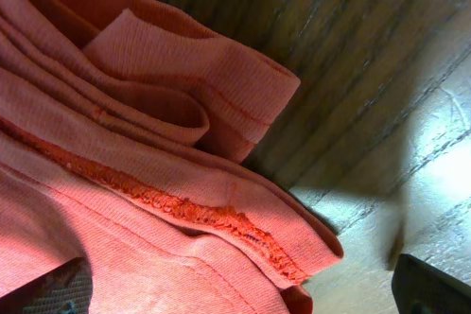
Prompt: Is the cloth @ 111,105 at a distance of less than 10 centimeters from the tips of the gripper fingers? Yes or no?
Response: yes

